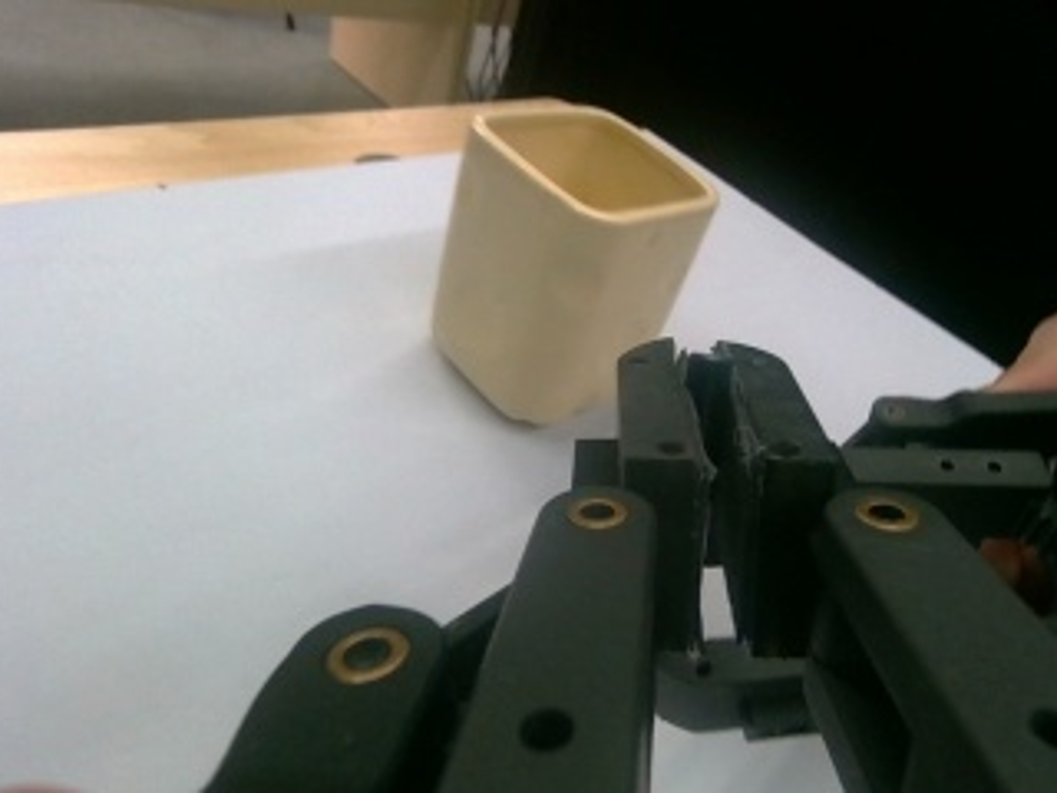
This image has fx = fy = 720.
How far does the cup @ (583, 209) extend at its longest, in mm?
Approximately 137 mm.
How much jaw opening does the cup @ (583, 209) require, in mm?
Probably around 97 mm.
